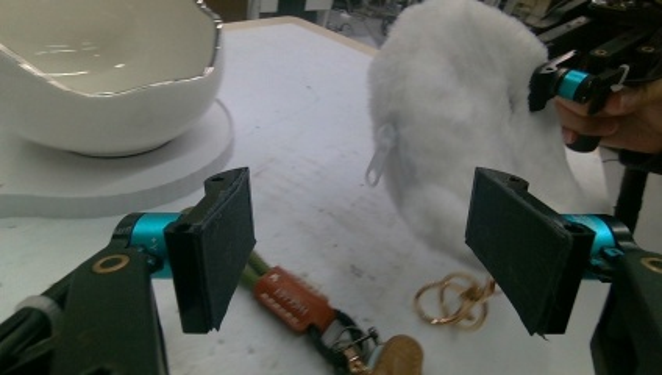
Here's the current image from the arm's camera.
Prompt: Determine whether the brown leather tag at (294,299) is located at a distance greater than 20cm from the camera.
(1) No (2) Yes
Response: 1

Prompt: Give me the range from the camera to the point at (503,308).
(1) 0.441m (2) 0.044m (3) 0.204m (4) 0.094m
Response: 3

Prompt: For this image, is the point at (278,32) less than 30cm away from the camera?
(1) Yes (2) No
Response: 2

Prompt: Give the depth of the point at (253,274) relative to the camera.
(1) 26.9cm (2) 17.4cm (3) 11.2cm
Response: 2

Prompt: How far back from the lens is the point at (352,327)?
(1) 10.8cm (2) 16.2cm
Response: 2

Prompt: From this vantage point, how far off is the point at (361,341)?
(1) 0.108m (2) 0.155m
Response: 2

